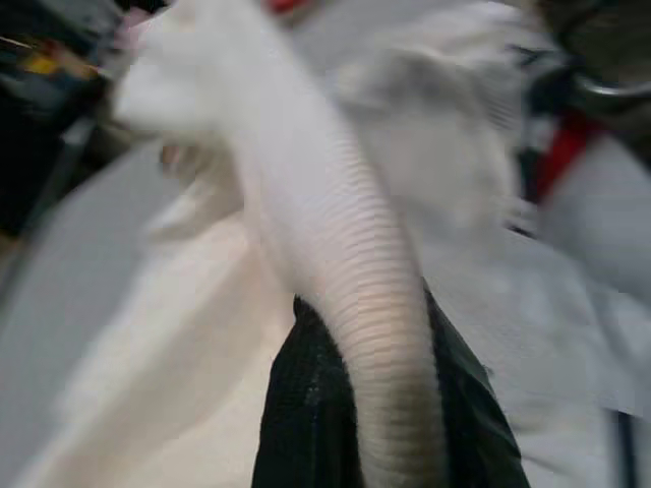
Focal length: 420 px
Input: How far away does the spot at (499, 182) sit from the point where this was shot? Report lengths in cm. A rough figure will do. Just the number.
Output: 19
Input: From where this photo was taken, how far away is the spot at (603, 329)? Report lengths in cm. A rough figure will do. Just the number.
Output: 15
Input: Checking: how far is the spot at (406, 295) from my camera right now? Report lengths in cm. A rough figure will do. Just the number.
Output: 6
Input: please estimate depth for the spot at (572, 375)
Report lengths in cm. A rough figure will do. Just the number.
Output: 14
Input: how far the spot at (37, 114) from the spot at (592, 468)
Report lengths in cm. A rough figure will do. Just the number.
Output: 122
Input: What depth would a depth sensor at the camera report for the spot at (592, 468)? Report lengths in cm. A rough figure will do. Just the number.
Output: 12
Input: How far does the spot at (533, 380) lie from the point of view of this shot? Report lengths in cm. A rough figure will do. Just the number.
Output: 14
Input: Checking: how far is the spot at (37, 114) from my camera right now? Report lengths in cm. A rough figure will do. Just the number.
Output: 97
